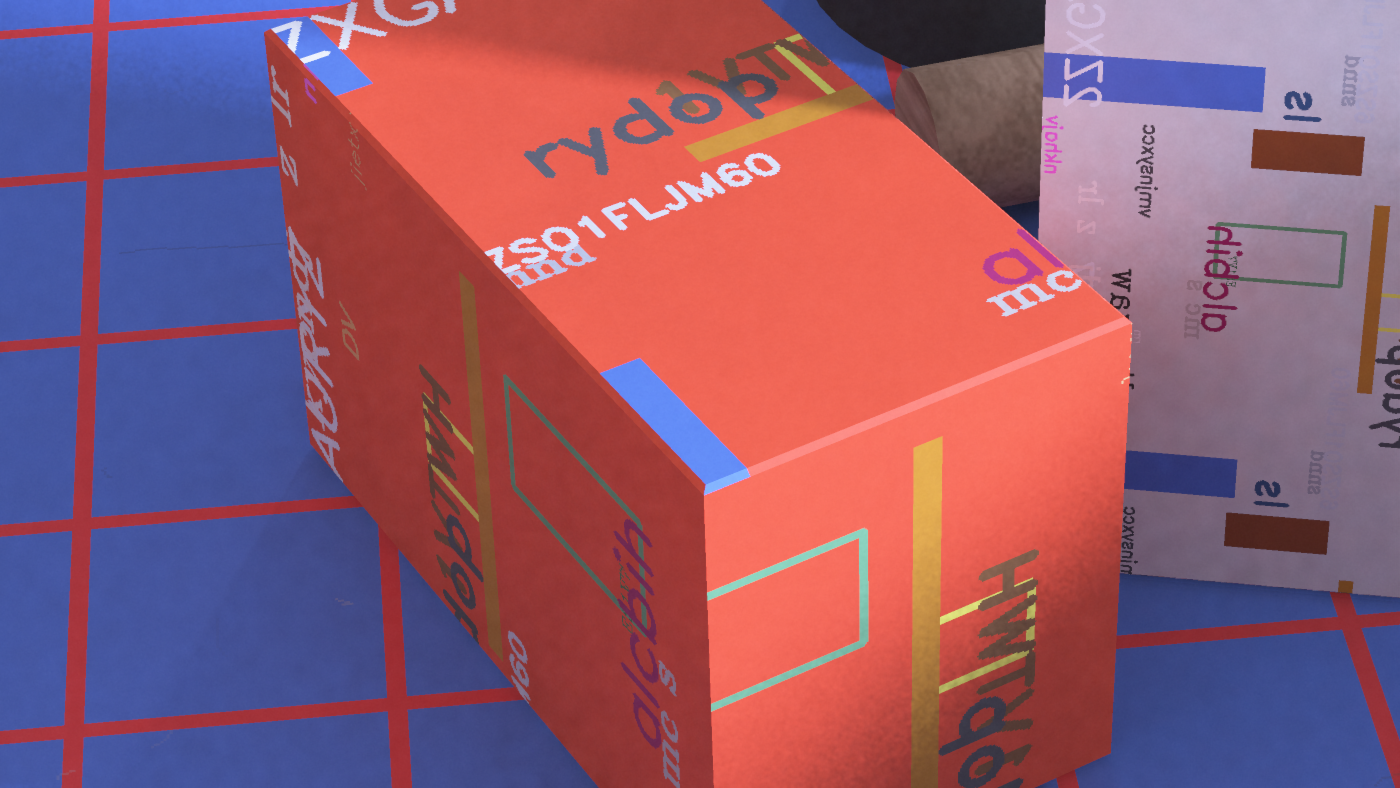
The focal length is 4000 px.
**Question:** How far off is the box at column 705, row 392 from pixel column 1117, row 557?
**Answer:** 6.8 cm.

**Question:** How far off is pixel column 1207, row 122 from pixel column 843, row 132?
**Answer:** 4.9 cm.

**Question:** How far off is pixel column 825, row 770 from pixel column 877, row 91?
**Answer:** 19.2 cm.

